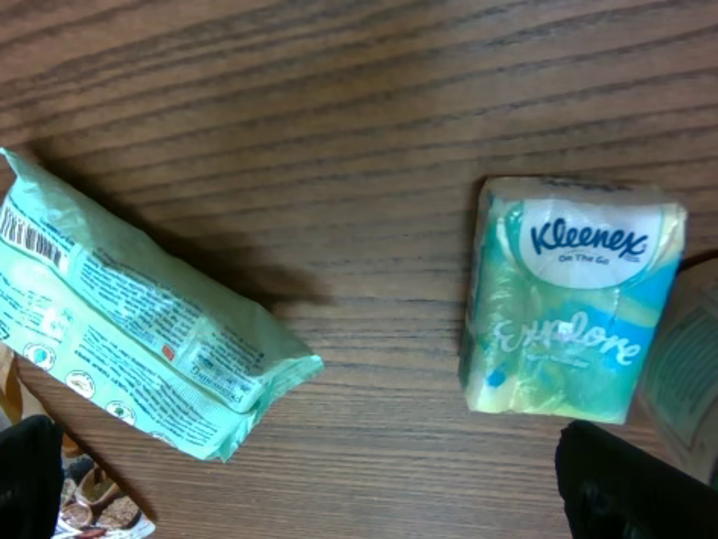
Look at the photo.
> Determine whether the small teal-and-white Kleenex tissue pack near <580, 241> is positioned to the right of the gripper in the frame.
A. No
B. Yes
B. Yes
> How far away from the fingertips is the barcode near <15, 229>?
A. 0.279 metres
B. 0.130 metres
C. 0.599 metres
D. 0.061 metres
B. 0.130 metres
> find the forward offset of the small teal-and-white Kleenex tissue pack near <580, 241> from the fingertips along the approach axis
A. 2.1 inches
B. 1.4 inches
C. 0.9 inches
A. 2.1 inches
